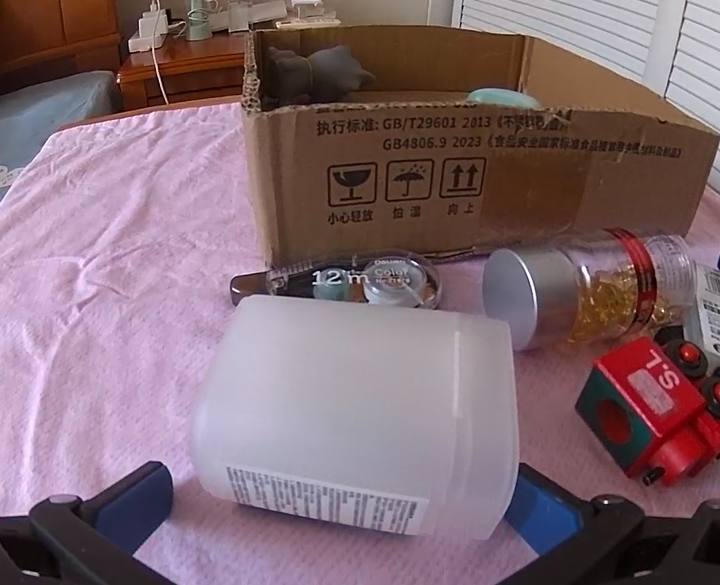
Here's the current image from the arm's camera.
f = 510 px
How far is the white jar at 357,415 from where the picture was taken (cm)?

About 11.7 centimeters

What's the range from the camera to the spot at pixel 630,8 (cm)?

About 62.1 centimeters

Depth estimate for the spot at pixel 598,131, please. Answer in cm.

About 20.8 centimeters

